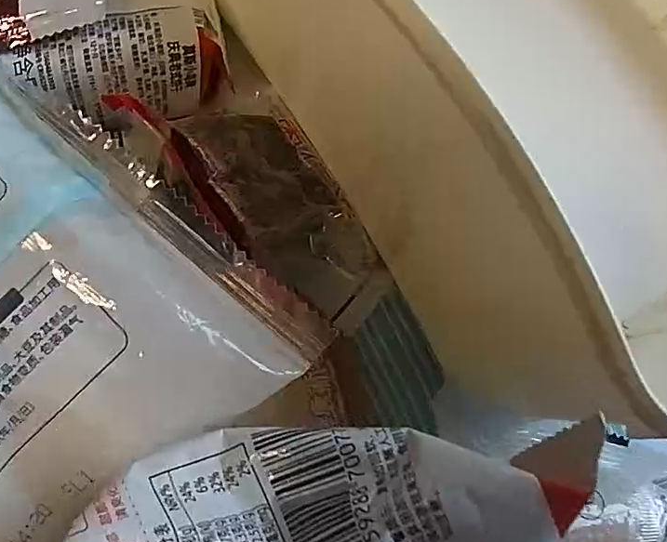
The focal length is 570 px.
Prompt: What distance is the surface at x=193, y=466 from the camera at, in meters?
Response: 0.091 meters

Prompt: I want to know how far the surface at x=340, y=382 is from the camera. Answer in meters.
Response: 0.162 meters

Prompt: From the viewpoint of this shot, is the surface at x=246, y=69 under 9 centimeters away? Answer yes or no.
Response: No

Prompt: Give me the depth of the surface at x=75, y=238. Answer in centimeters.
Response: 11.4 centimeters

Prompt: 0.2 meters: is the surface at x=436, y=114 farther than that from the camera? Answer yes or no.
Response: No

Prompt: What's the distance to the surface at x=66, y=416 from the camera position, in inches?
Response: 4.3 inches

